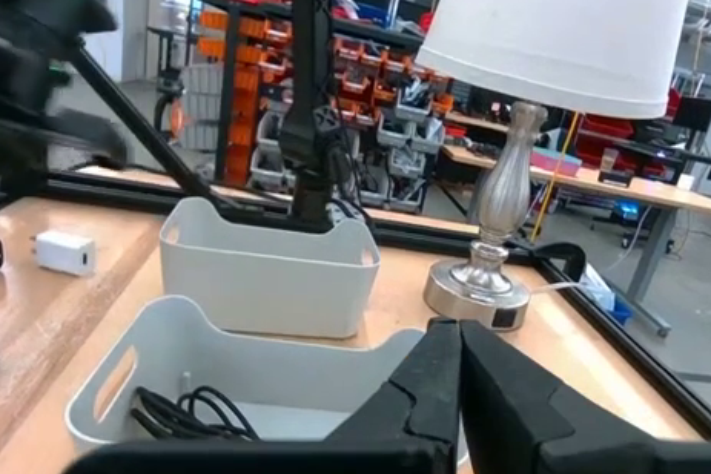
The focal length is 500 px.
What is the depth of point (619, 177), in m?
2.65
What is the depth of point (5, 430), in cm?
29.8
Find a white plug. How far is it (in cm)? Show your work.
Position in the image: (65, 252)
Opposite edges: (61, 273), (69, 233)
Span in the image = sqrt((69 - 61)^2 + (273 - 233)^2) = 41 px
Physical span: about 3.9 cm
Distance = focal length * physical span / span in the image = 500 * 3.9 / 41 = 47.6 cm
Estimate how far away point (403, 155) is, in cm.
219.8
